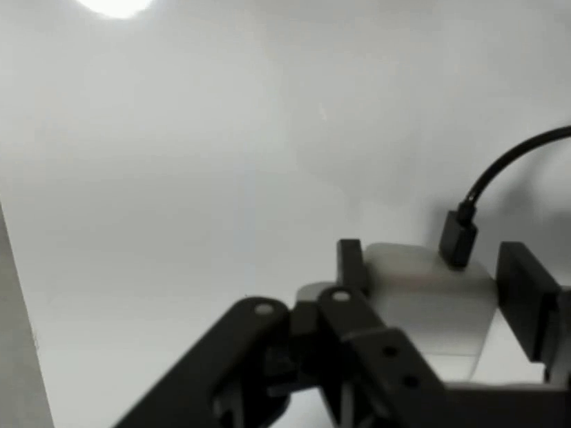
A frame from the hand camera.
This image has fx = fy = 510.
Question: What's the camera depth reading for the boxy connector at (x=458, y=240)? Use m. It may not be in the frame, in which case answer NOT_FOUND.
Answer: 0.170 meters

